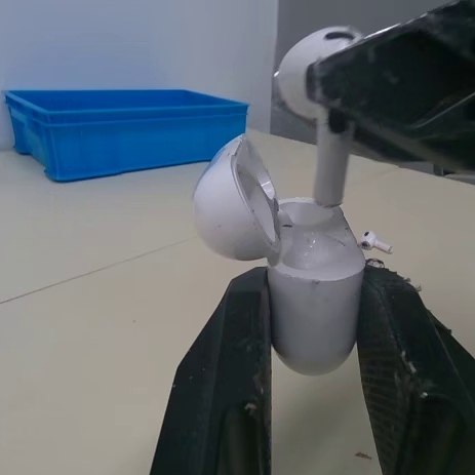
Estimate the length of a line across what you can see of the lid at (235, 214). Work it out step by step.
Real size ≈ 2.5 cm
Endpoints: (231, 140), (238, 260)
Apparent size = sqrt((238 - 231)^2 + (260 - 140)^2) = 120 px
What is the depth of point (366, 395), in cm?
7.9
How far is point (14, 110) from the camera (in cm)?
54.9
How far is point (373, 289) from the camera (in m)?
0.081
